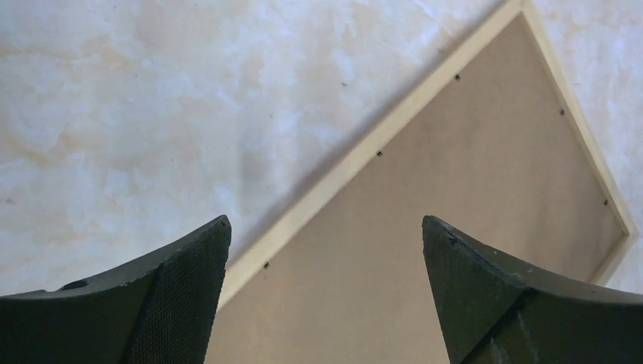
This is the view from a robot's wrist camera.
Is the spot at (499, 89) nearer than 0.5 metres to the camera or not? yes
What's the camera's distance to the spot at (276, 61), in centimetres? The spot at (276, 61) sits about 23.7 centimetres away.
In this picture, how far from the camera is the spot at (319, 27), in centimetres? About 24.7 centimetres from the camera.
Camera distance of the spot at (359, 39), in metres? Roughly 0.260 metres.
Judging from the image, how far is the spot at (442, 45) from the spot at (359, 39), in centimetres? I'd say 8.3 centimetres.
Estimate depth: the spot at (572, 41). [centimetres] It's roughly 35.4 centimetres from the lens.
